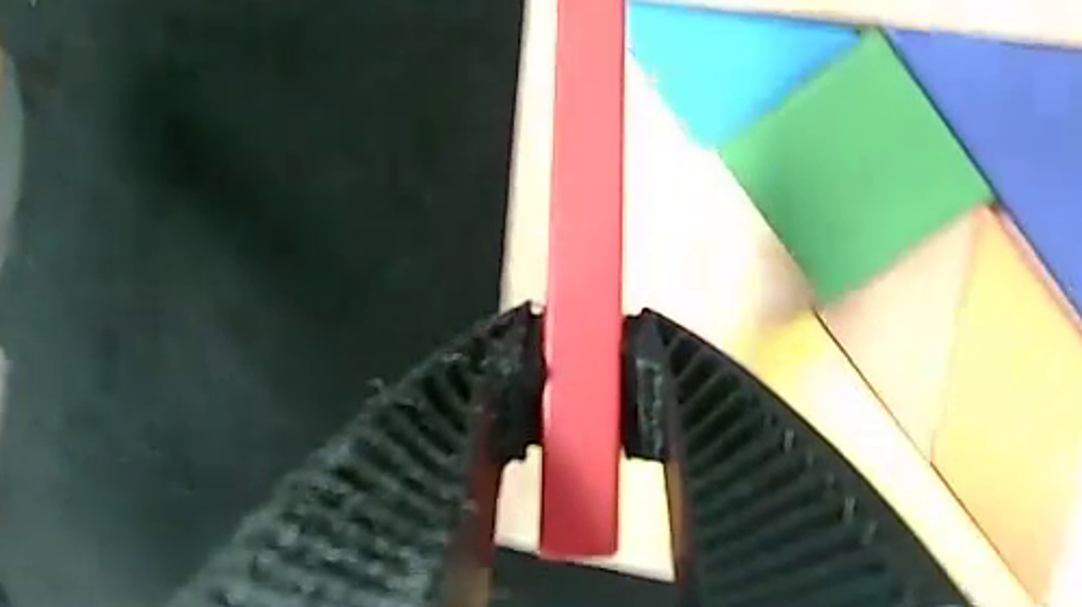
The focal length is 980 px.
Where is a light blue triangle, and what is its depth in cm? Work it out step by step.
Location: (723, 68)
Edges: (731, 137), (744, 15)
Size in the image = √((744 − 731)² + (137 − 15)²) = 123 px
Real size ≈ 2.3 cm
Distance = focal length × real size / size in the image = 980 × 2.3 / 123 = 18.3 cm
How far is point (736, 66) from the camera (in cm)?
18.6
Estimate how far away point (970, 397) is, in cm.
18.9
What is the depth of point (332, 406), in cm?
21.7
